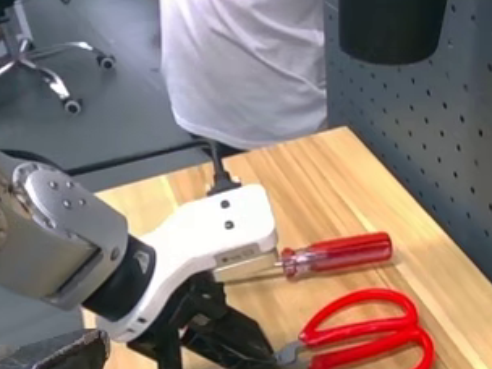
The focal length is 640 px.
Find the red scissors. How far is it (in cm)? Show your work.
Pixel: (387, 335)
Edge pixels: (298, 339), (431, 339)
Apparent size = 431 − 298 = 133 px
True size ≈ 8.6 cm
Distance from the camera = focal length × true size / apparent size = 640 × 8.6 / 133 = 41.4 cm
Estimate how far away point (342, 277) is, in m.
0.48
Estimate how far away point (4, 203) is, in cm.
28.5
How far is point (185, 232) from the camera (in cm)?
35.2
